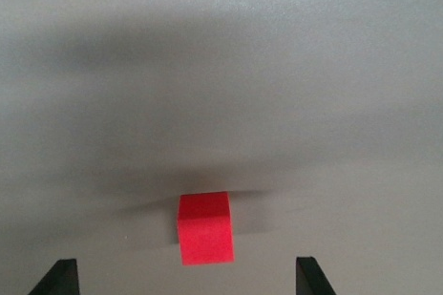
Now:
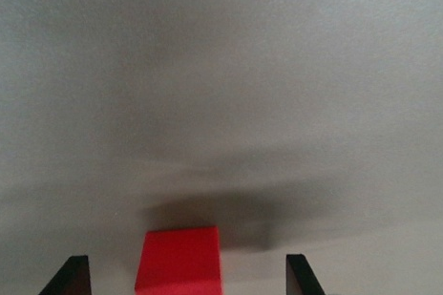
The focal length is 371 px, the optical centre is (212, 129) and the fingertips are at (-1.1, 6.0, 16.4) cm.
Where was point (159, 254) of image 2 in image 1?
[190, 205]
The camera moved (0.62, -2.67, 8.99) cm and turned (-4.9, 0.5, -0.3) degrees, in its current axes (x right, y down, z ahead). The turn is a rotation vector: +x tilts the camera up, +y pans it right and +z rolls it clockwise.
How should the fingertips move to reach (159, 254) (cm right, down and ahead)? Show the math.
In image 1: (190, 205)
Lens distortion: small
Without the rotation = (190, 205) rotated by (4.9, -0.5, 0.3) degrees = (187, 172)
Shift in y = 172 - 254 = -82 px
Pixels from centre = 172 - 129 = 43 px
Depth = (focal length × move down - pixels from centre × move ahead) / shift = (371 × (-2.67) - 43 × 8.99) / (-82) = (-990.57 - 386.57) / (-82) = -1377.14 / (-82) = 16.8 cm
Right of the camera = (x - centre x) × depth / focal length = (159 - 212) × 16.8 / 371 = -2.4 cm
Down from the camera = (y - centre y) × depth / focal length = (254 - 129) × 16.8 / 371 = 5.7 cm
Offset = (right, down, depth) - fingertips = (-2.4, 5.7, 16.8) - (-1.1, 6.0, 16.4) = (-1.3, -0.3, 0.4) cm
Between the fingers? yes
